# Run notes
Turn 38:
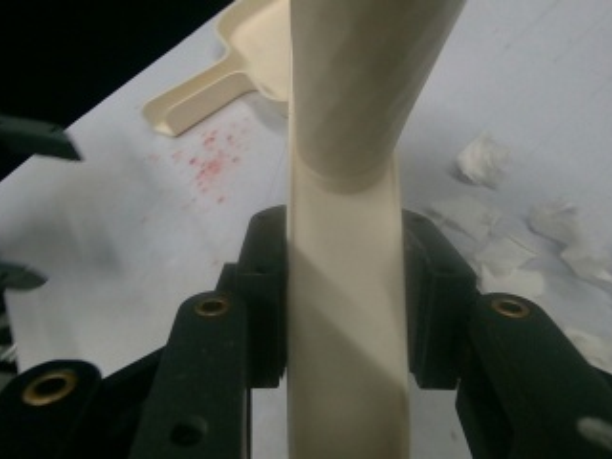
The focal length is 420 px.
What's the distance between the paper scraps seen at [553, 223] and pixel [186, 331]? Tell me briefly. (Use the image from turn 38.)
roughly 0.170 meters
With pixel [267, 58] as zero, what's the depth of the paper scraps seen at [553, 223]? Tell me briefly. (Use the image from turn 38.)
Something like -0.150 meters.
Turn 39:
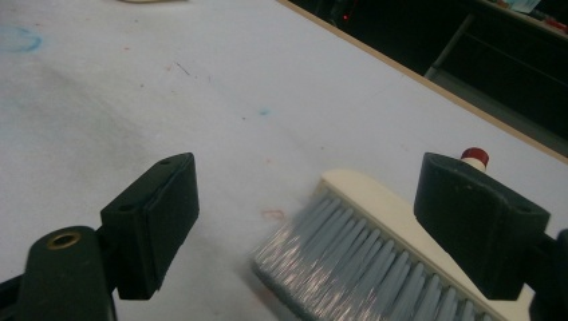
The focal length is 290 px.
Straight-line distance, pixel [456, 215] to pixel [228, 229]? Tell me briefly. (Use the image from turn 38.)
Estimated: 0.126 meters.
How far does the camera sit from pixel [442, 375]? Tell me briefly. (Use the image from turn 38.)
I'd say 0.082 meters.
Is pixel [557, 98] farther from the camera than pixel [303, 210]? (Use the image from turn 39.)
Yes.
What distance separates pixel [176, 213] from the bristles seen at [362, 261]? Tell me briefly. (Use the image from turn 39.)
Best guess: 0.114 meters.
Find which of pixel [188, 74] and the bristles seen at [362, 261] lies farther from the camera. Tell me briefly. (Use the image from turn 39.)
Farther: pixel [188, 74]
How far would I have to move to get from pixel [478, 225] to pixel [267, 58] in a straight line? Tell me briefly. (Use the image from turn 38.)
0.222 meters
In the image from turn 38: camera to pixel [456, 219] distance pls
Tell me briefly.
Somewhere near 0.196 meters.
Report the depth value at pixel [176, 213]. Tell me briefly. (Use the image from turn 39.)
The camera is 0.082 meters from pixel [176, 213].
